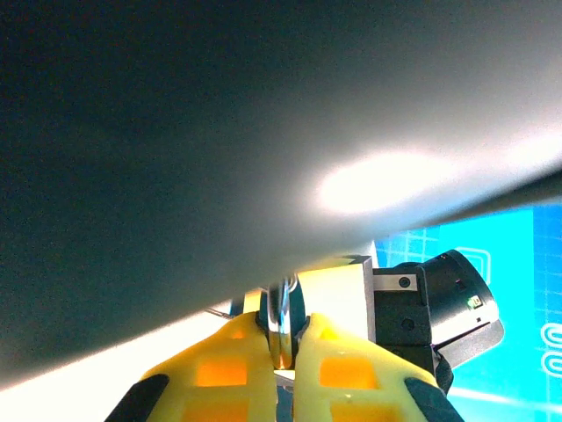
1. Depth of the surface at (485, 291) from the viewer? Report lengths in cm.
Maybe 22.5 centimetres.
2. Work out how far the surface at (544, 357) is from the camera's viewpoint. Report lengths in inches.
Looks like 25.7 inches.
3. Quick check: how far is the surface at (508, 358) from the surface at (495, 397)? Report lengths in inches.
I'd say 3.1 inches.
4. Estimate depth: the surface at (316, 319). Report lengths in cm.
8.4 centimetres, roughly.
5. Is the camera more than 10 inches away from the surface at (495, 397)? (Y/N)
Y
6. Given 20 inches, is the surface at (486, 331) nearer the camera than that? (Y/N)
Y
